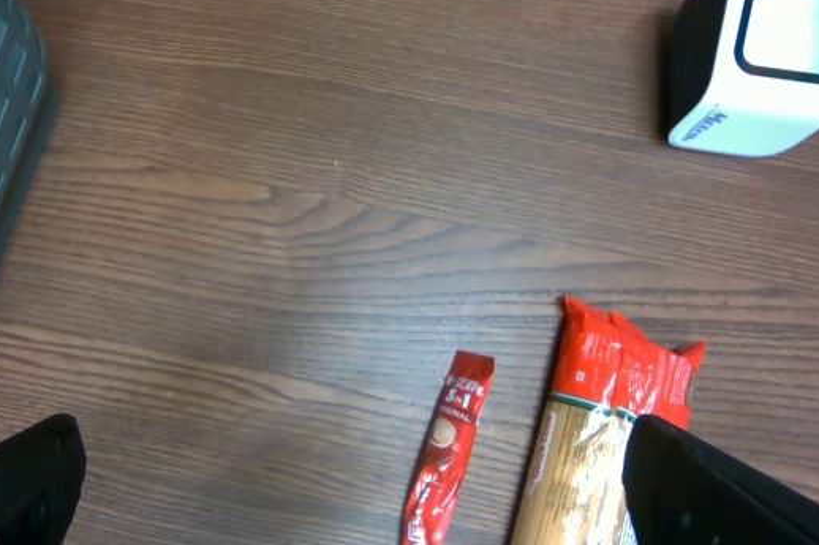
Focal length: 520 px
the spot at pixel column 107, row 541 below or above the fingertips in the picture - below
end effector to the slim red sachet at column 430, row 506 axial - 0.139m
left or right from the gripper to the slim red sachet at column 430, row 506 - right
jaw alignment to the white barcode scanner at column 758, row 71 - right: 0.259m, up: 0.039m
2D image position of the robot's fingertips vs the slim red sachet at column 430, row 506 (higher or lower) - higher
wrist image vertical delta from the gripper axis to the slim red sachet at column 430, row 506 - down: 0.193m
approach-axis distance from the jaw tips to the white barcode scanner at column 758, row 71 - 0.272m
